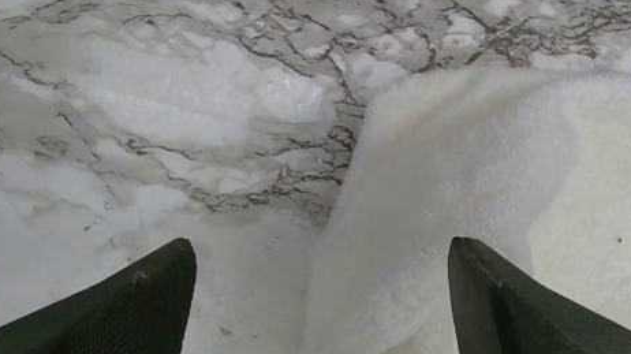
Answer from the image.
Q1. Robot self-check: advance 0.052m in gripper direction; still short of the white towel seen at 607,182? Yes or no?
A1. yes

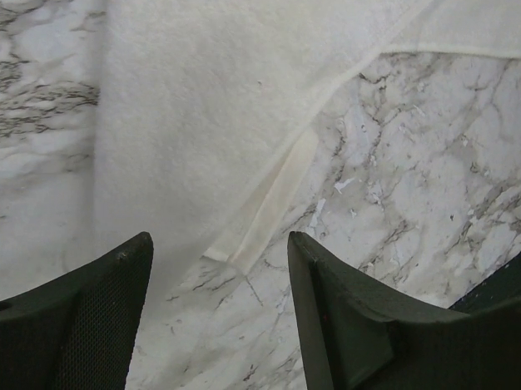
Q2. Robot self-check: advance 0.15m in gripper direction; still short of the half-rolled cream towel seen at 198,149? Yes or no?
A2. no

